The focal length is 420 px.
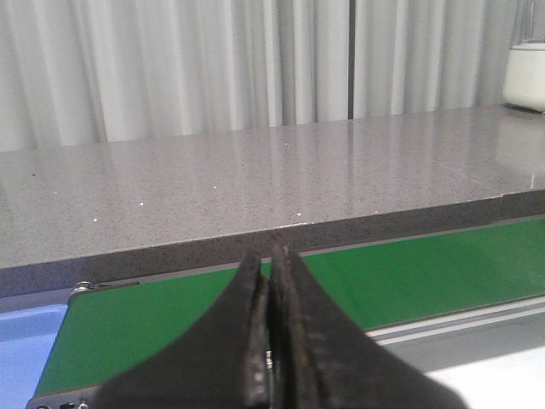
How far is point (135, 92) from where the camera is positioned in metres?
1.075

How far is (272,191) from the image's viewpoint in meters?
0.700

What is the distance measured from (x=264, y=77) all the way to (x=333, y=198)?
59.9 cm

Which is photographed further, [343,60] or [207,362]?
[343,60]

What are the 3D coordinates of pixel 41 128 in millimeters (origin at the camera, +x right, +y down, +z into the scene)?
(-588, -145, 1068)

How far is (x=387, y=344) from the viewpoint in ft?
1.356

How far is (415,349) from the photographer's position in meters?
0.470

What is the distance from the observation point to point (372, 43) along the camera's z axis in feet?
3.922

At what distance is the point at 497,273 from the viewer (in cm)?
47.6

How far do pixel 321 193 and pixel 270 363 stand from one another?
0.589 metres

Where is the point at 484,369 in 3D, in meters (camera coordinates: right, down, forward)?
(0.221, 0.192, 0.440)

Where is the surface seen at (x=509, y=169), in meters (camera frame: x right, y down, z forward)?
(0.414, -0.029, 0.738)

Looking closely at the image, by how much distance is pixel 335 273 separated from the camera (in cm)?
49.5

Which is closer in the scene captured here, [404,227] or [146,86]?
[404,227]

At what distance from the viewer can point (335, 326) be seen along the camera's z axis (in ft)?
0.243

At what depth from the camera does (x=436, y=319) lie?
415 millimetres

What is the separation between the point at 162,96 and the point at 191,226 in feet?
2.055

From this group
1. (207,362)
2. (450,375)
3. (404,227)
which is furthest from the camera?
(404,227)

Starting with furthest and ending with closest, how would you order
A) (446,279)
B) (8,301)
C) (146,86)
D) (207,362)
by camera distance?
(146,86)
(8,301)
(446,279)
(207,362)

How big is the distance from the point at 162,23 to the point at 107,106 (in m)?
0.248

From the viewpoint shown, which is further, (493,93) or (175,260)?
(493,93)

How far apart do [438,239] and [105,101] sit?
86.4 cm

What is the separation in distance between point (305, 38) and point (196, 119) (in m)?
0.364
